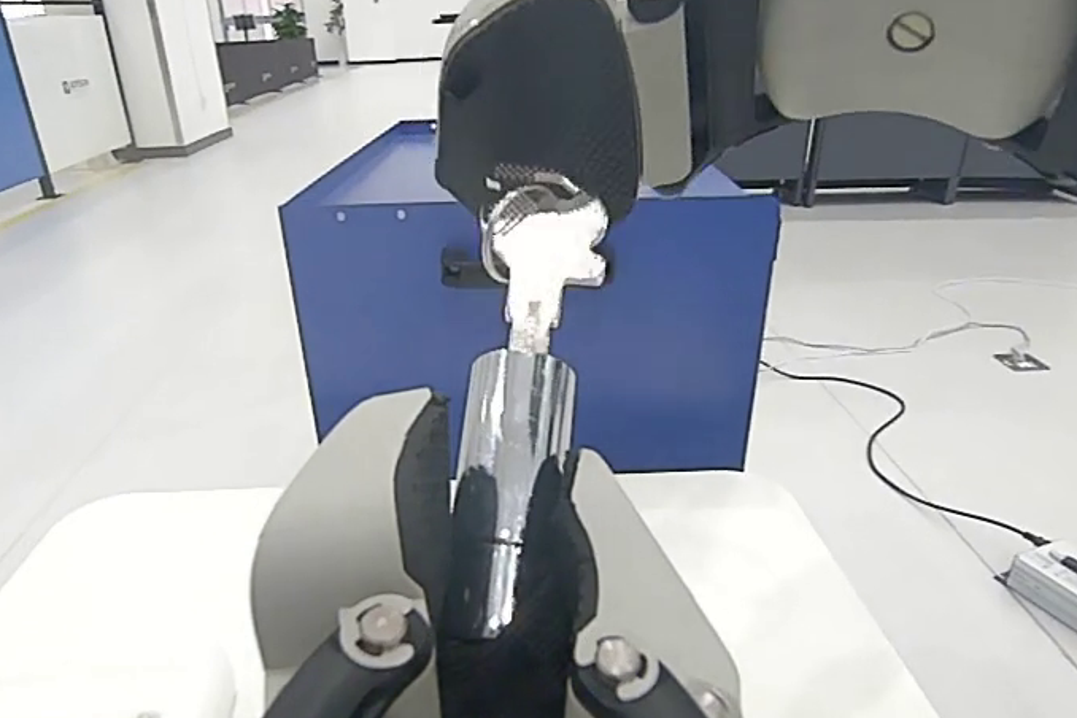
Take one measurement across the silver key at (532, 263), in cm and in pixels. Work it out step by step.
Actual size ≈ 2.2 cm
Edge pixels: (486, 263), (602, 263)
Apparent size = 602 - 486 = 116 px
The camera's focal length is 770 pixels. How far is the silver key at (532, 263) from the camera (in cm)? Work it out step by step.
Distance = focal length × actual size / apparent size = 770 × 2.2 / 116 = 14.6 cm
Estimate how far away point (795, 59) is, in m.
0.154
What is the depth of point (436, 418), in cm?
12.9
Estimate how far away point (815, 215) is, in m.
4.013
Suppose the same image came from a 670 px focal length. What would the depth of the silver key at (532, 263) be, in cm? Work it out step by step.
Distance = focal length × actual size / apparent size = 670 × 2.2 / 116 = 12.7 cm
